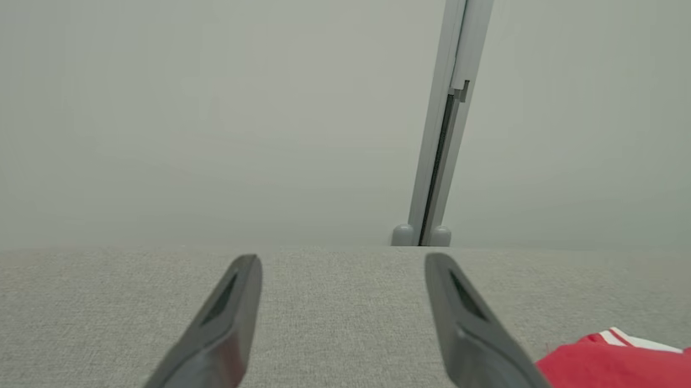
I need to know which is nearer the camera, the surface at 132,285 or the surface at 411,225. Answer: surface at 132,285
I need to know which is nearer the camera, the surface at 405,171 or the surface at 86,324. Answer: surface at 86,324
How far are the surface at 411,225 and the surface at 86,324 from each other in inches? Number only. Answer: 23.8
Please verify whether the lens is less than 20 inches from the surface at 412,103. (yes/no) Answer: No
